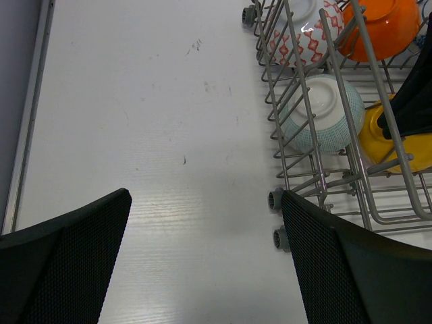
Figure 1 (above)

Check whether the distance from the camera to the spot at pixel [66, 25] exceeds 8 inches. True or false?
True.
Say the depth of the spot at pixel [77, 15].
18.1 inches.
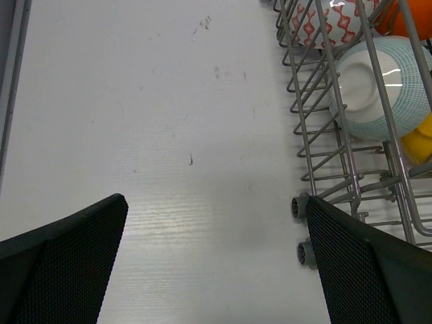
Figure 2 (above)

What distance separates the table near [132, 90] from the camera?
16.7 inches.
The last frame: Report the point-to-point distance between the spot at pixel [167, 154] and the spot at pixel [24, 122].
7.3 inches.
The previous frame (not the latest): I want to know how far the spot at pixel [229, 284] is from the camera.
13.7 inches.
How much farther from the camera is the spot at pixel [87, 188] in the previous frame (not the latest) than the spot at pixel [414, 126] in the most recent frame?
3.1 inches.
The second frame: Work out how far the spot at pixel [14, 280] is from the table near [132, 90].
14.8 inches.
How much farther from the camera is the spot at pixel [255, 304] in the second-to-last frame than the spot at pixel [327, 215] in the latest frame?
8.9 inches.
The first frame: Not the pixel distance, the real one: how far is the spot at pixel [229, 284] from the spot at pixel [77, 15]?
19.9 inches.
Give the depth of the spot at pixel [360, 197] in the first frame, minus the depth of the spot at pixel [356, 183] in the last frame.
5.4 inches.
